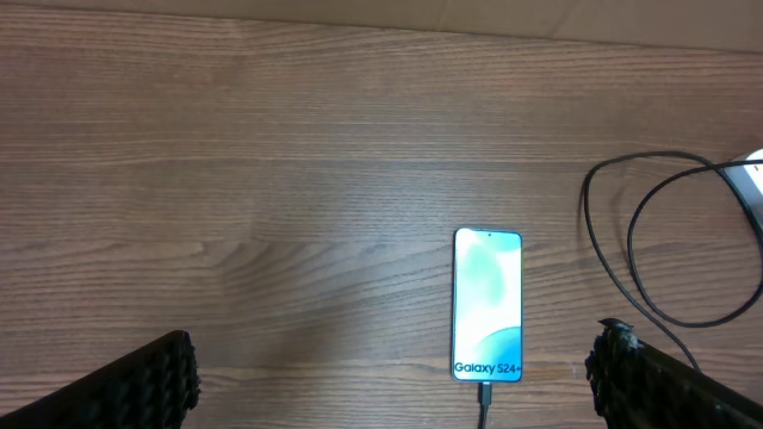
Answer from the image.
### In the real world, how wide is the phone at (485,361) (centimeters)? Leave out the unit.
7.4

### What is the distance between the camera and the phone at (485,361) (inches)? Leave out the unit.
15.8

